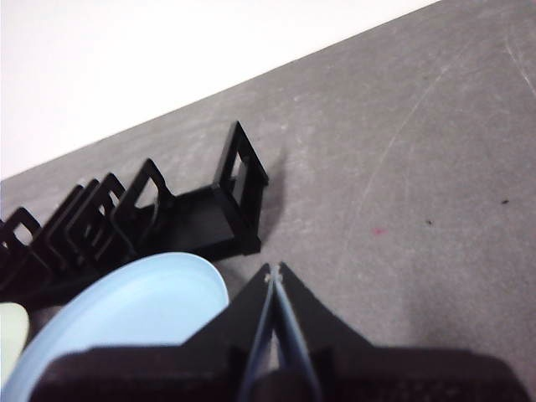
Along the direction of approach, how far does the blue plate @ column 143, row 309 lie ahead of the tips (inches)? 6.0 inches
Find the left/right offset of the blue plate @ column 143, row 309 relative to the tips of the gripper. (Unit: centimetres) 11.1 centimetres left
